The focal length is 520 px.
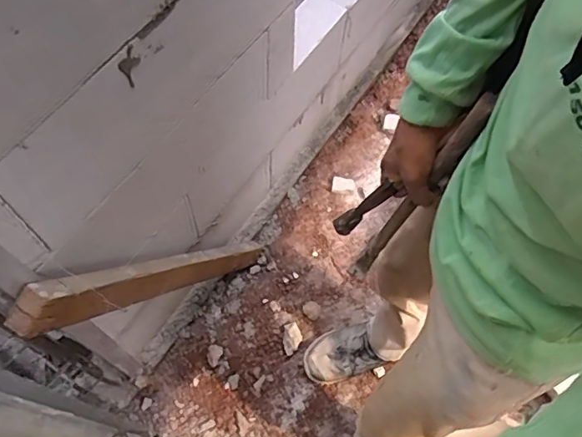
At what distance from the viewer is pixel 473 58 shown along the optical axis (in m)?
0.486

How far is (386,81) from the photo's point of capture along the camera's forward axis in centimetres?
172.8

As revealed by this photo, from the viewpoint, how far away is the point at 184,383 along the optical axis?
1.246m

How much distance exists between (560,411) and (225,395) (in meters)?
0.967

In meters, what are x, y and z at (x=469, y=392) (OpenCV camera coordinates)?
(0.200, 0.195, 0.574)

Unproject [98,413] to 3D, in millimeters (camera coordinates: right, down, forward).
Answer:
(-436, 440, 1162)

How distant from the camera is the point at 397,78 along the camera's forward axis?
5.692ft

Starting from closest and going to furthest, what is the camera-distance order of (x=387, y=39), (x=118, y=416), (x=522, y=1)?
(x=522, y=1), (x=118, y=416), (x=387, y=39)

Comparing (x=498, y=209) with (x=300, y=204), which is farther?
(x=300, y=204)

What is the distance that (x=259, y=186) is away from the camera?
4.432 ft

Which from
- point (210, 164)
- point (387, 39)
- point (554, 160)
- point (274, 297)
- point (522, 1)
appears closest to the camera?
point (554, 160)

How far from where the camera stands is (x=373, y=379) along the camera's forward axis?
125.7 cm

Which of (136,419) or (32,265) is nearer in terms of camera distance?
(32,265)

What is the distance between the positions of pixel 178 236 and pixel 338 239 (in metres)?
0.538

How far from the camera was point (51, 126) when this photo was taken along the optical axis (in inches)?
22.07

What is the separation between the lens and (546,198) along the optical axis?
350 mm

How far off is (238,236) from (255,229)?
62 millimetres

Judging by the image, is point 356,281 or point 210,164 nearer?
point 210,164

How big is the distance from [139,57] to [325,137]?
0.984m

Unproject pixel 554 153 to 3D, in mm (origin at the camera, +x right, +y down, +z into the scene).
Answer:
(163, -40, 319)

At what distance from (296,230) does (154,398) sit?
22.51 inches

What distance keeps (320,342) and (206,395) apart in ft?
0.991

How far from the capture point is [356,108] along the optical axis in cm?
165.3
